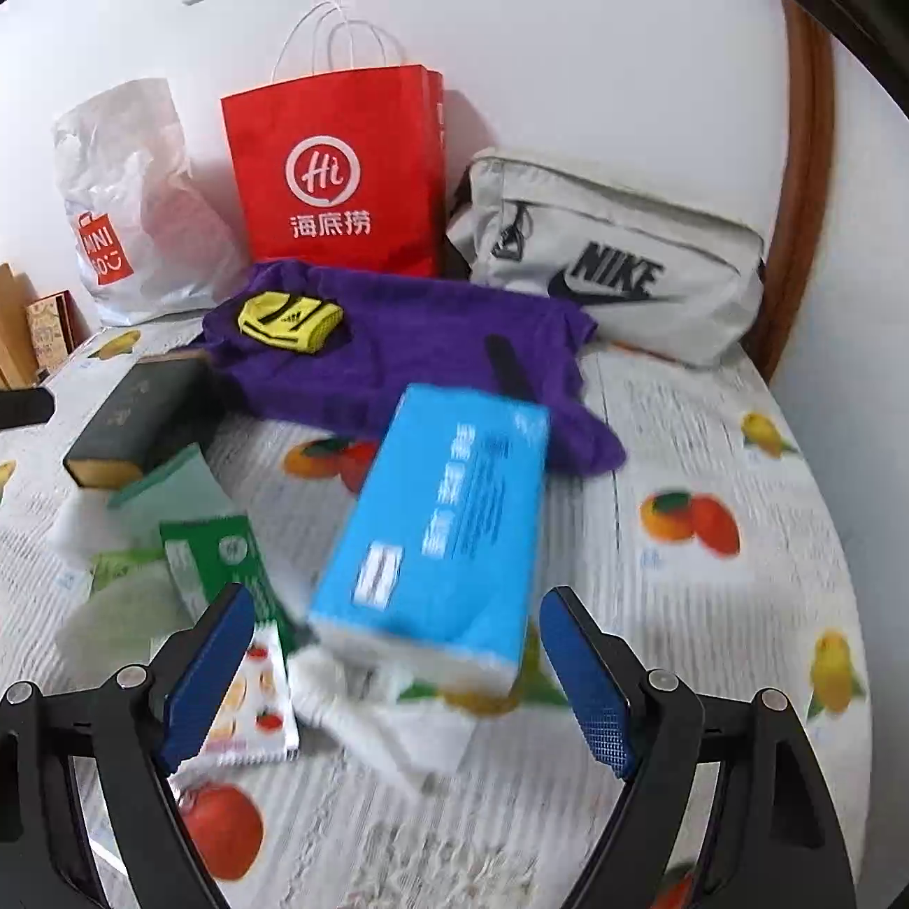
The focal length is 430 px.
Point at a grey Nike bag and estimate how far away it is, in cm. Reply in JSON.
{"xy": [612, 258], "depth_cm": 33.9}
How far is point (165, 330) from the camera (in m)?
0.467
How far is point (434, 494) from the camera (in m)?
0.197
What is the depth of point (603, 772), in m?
0.151
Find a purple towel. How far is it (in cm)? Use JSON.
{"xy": [409, 364], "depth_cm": 36.4}
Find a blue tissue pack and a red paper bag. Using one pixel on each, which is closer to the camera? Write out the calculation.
Blue tissue pack: pixel (438, 525), depth ≈ 18.5 cm
Red paper bag: pixel (333, 167), depth ≈ 36.9 cm
Compare the depths: 18.5 < 36.9
Closer: blue tissue pack
